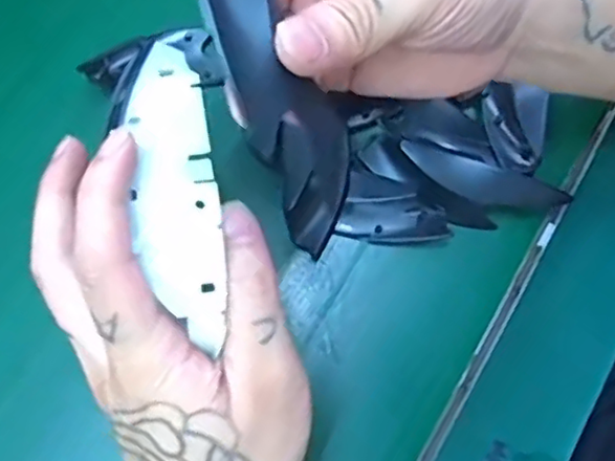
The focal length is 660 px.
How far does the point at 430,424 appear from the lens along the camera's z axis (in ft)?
1.071

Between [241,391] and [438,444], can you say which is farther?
[438,444]

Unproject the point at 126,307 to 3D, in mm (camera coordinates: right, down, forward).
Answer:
(-57, 23, 209)

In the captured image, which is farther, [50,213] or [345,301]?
[345,301]

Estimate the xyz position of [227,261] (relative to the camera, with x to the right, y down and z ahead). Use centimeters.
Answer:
(-2.6, 1.0, 22.0)

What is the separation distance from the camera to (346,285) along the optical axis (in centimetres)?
33.3

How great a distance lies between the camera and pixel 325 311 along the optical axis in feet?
1.082

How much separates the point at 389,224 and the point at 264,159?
0.230 ft

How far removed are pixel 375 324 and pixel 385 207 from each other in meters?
0.057

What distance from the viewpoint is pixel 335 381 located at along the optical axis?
1.067 feet

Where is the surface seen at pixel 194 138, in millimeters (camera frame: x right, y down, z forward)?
(-38, -31, 220)

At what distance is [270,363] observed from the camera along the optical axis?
0.730 feet

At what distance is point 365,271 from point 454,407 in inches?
2.87

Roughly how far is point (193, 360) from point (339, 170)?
0.146 meters

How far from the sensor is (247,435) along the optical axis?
8.70 inches

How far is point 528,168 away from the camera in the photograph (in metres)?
0.325

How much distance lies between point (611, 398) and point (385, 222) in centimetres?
16.9

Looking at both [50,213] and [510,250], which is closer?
[50,213]

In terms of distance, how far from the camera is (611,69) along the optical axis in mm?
272

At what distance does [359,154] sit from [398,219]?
0.039 meters

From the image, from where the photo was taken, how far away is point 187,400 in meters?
0.217
